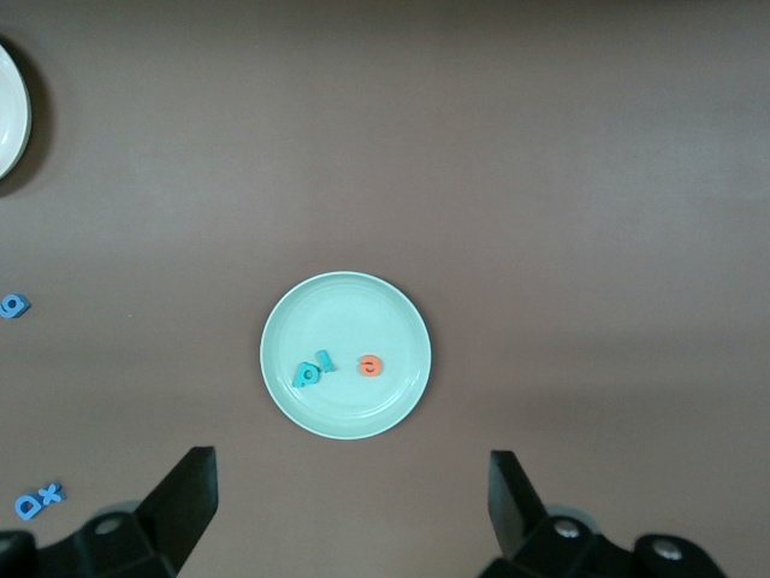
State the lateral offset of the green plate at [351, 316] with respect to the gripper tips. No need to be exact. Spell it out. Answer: Left: three centimetres.
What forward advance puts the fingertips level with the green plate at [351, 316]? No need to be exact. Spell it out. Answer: Thirty-nine centimetres.
